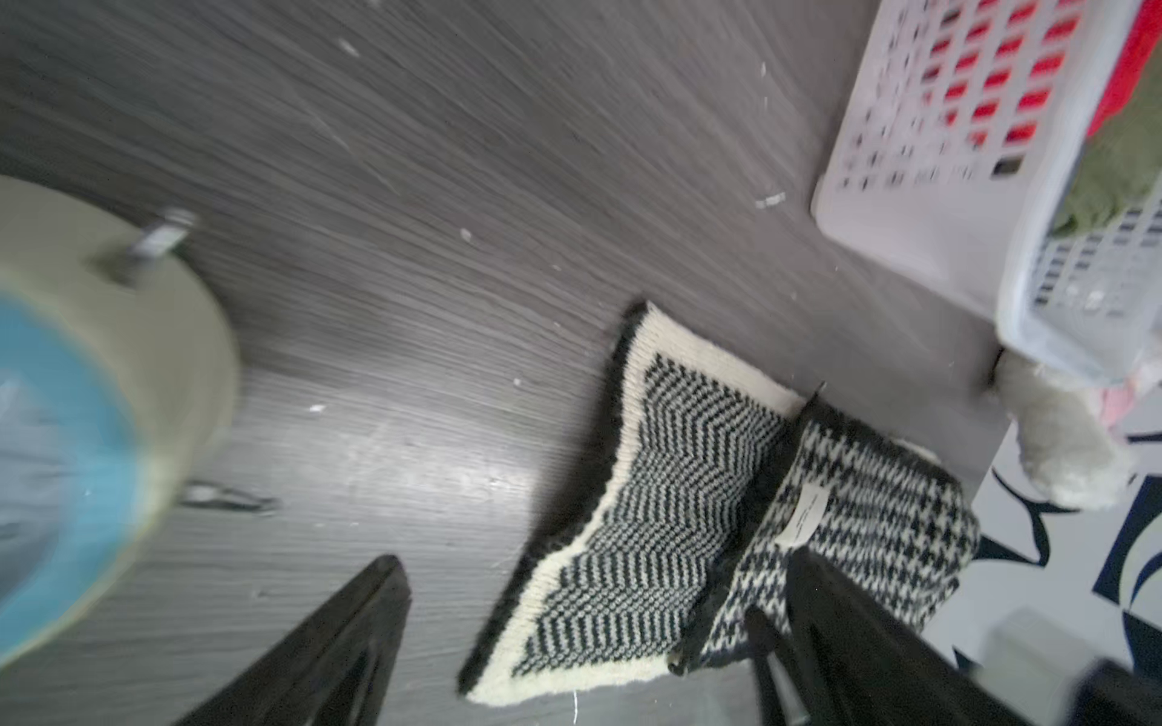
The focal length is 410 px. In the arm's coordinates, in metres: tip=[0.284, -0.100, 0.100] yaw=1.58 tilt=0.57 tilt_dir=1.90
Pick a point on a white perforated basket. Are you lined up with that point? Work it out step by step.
White perforated basket: at (982, 79)
Spot straight below the gripper: (477, 429)
Offset right in the image ≈ 0.180 m
Offset up in the image ≈ 0.123 m
Image right, in the arm's axes = (cos(yaw), sin(yaw)) = (cos(1.58), sin(1.58)) = (-0.009, 1.000)
Image up, in the arm's axes = (-sin(yaw), cos(yaw)) = (-1.000, -0.009)
Move = offset right * image right + offset up * image up = 0.180 * (-0.009, 1.000) + 0.123 * (-1.000, -0.009) = (-0.125, 0.179) m
New position = tip + move = (0.284, -0.100) + (-0.125, 0.179) = (0.159, 0.079) m
Distance to move = sqrt((-0.125)^2 + 0.179^2) = 0.218 m
Lined up (within 0.02 m)? 0.218 >= 0.02, so no
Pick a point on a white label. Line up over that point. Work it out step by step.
White label: at (813, 497)
Spot straight below the gripper: (477, 429)
Offset right in the image ≈ 0.220 m
Offset up in the image ≈ -0.097 m
Image right, in the arm's axes = (cos(yaw), sin(yaw)) = (cos(1.58), sin(1.58)) = (-0.009, 1.000)
Image up, in the arm's axes = (-sin(yaw), cos(yaw)) = (-1.000, -0.009)
Move = offset right * image right + offset up * image up = 0.220 * (-0.009, 1.000) + (-0.097) * (-1.000, -0.009) = (0.095, 0.221) m
New position = tip + move = (0.284, -0.100) + (0.095, 0.221) = (0.379, 0.121) m
Distance to move = sqrt(0.095^2 + 0.221^2) = 0.241 m
Lined up before moving (within 0.02 m)? 0.241 >= 0.02, so no
